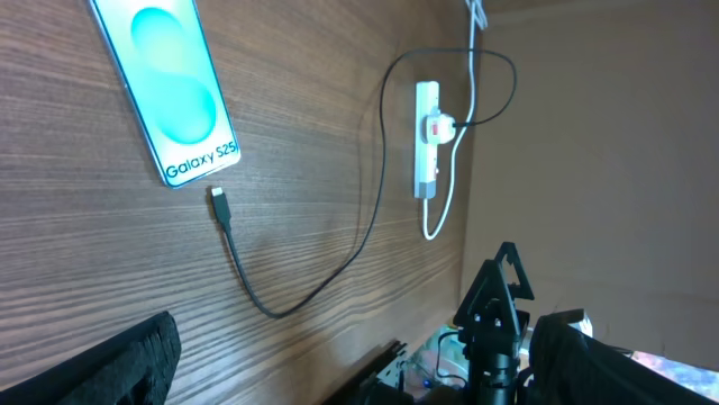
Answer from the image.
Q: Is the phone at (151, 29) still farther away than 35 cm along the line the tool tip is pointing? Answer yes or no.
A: no
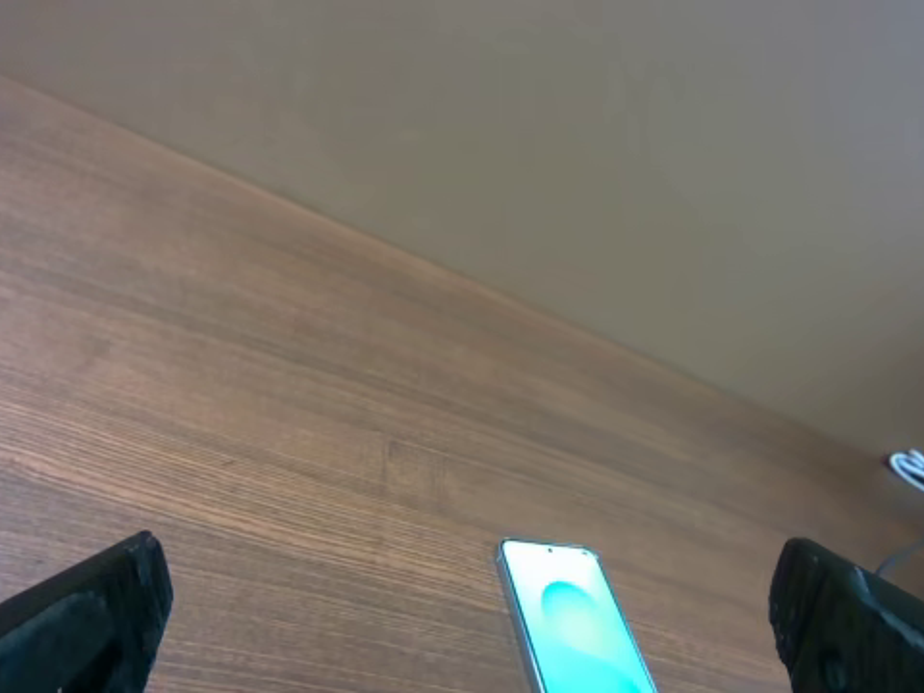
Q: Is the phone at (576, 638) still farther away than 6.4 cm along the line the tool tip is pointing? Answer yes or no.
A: yes
